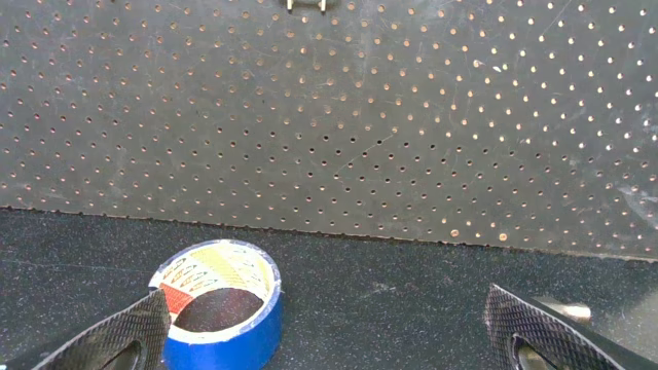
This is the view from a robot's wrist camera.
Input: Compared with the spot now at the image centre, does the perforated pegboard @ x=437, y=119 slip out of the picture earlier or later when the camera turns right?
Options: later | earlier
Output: later
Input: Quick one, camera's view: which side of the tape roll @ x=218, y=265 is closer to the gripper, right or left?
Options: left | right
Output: right
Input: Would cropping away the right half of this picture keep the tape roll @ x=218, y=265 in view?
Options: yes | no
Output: yes
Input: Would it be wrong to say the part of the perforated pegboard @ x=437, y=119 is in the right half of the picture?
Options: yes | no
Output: no
